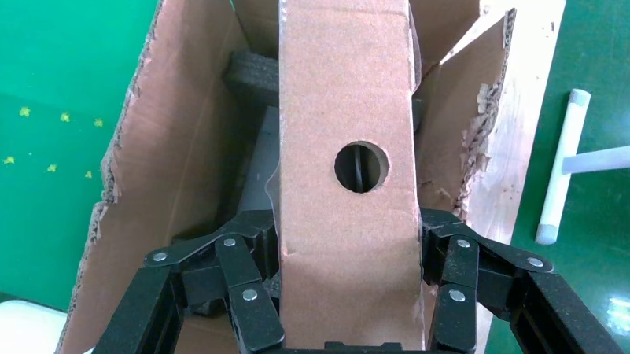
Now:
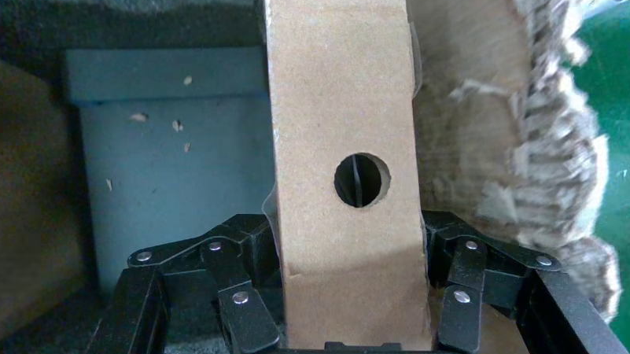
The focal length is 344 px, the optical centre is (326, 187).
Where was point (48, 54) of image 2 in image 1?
[260, 104]
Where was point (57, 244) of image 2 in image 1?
[221, 197]
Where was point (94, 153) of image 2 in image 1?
[257, 157]
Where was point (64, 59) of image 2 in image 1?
[265, 108]
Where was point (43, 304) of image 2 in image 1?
[206, 226]
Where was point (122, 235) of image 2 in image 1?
[253, 205]
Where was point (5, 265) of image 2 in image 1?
[205, 198]
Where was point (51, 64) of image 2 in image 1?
[258, 108]
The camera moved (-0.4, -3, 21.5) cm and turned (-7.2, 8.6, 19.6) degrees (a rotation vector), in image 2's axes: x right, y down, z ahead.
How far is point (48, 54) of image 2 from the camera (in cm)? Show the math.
Match in image 1: (260, 104)
Lens distortion: small
Corrected for the turn = (260, 104) rotated by (7.2, -8.6, -19.6) degrees = (168, 91)
Shift in x = 168 - 48 = 120 px
Pixels from centre = 168 - 326 = -158 px
Depth = (focal length · move right - pixels from centre · move ahead) / shift = (344 · (-0.4) - (-158) · 21.5) / 120 = (-137.6 - (-3397)) / 120 = 3259.4 / 120 = 27.2 cm
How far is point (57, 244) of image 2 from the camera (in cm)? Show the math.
Match in image 1: (221, 197)
Lens distortion: small
Corrected for the turn = (221, 197) rotated by (7.2, -8.6, -19.6) degrees = (165, 200)
Shift in x = 165 - 57 = 108 px
Pixels from centre = 165 - 326 = -161 px
Depth = (focal length · move right - pixels from centre · move ahead) / shift = (344 · (-0.4) - (-161) · 21.5) / 108 = (-137.6 - (-3461.5)) / 108 = 3323.9 / 108 = 30.8 cm
